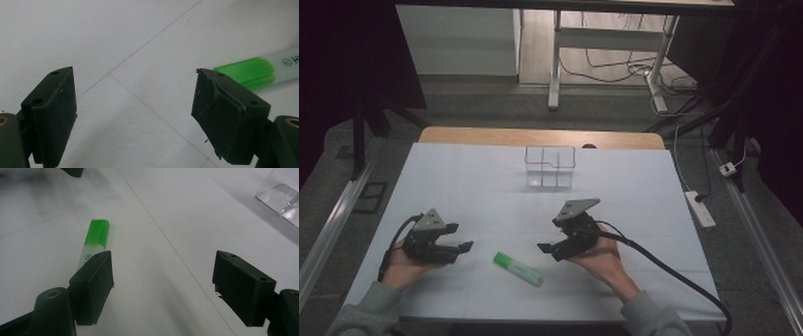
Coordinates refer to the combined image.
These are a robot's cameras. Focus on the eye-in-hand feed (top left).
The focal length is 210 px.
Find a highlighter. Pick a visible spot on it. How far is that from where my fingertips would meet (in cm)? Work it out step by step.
Where the fingertips would meet: at (130, 94), depth ≈ 10.8 cm
Highlighter: at (272, 67), depth ≈ 15.5 cm
Forward = object depth − fingertip depth = 15.5 − 10.8 = 4.7 cm
Right of the fingertips ≈ 10.9 cm
Down from the fingertips ≈ -2.2 cm
Distance = √(forward² + right² + down²) = √(4.7² + 10.9² + (-2.2)²) = 12.1 cm
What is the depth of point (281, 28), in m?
0.195
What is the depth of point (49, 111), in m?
0.077
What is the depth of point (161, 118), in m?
0.147
